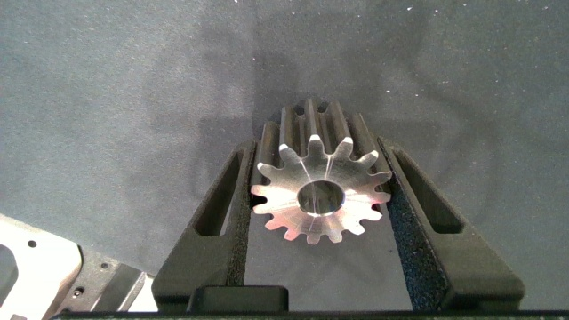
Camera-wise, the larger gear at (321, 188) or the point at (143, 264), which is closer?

I'd say the larger gear at (321, 188).

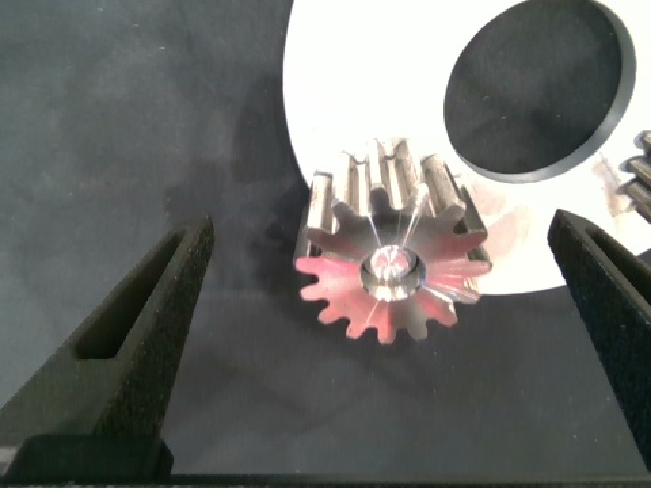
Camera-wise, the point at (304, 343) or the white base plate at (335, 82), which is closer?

I'd say the white base plate at (335, 82).

